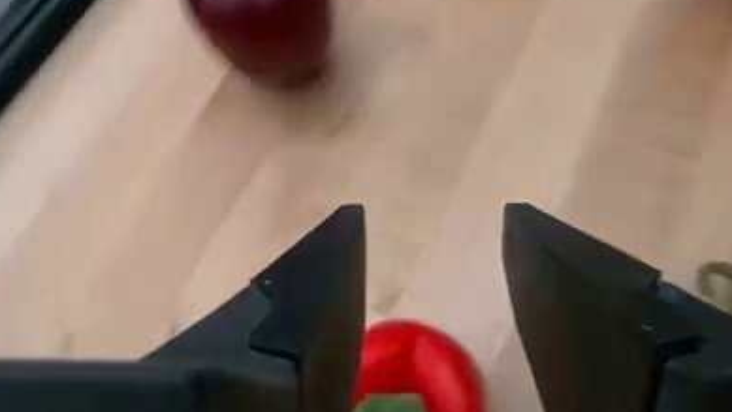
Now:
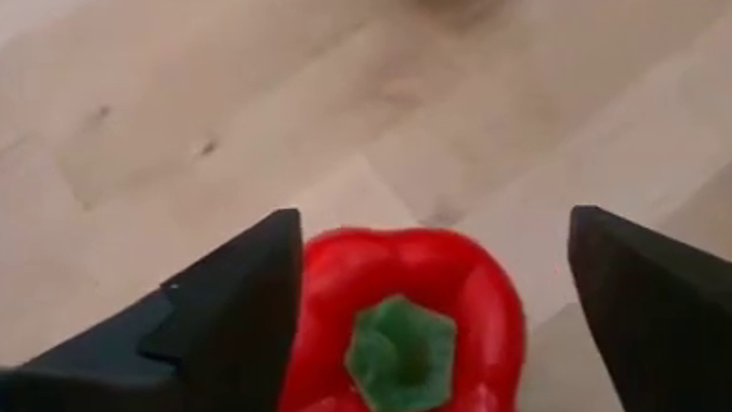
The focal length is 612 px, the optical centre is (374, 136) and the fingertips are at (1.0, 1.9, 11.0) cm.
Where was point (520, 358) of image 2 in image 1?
[483, 401]
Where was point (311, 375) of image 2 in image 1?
out of view
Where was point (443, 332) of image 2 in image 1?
[413, 406]
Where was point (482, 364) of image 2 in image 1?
out of view
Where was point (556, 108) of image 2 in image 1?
[434, 167]
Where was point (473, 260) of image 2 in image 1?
[415, 339]
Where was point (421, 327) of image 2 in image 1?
out of view
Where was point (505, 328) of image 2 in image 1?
[461, 382]
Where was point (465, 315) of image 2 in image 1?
[426, 385]
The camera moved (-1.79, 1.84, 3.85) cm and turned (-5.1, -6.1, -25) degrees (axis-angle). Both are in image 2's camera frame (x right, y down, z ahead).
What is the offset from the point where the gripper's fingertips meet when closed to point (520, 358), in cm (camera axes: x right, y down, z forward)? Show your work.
Match in image 1: (483, 401)
Lens distortion: small
With the camera's turn undone = (483, 401) rotated by (5.1, 6.1, 25) degrees = (435, 377)
Disparity in x = 435 - 520 = -85 px
Pixels from centre = 435 - 374 = 61 px
Depth = (focal length * move right - pixels from centre * move ahead) / disparity = (612 * (-1.79) - 61 * 3.85) / (-85) = (-1095.48 - 234.85) / (-85) = -1330.33 / (-85) = 15.7 cm
Right of the camera = (x - centre x) * depth / focal length = (520 - 374) * 15.7 / 612 = 3.7 cm
Down from the camera = (y - centre y) * depth / focal length = (358 - 136) * 15.7 / 612 = 5.7 cm
From the fingertips = (right, down, depth) - fingertips = (3.7, 5.7, 15.7) - (1.0, 1.9, 11.0) = (2.7, 3.8, 4.7) cm
Between the fingers? no
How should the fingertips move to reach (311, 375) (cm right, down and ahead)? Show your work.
Match in image 1: out of view, so can't triangulate
Estimated depth ~ 14.0 cm
Right of the camera = (x - centre x) * depth / focal length = (311 - 374) * 14.0 / 612 = -1.4 cm
Down from the camera = (y - centre y) * depth / focal length = (375 - 136) * 14.0 / 612 = 5.5 cm
From the fingertips = (right, down, depth) - fingertips = (-1.4, 5.5, 14.0) - (1.0, 1.9, 11.0) = (-2.4, 3.6, 3.0) cm
Between the fingers? no
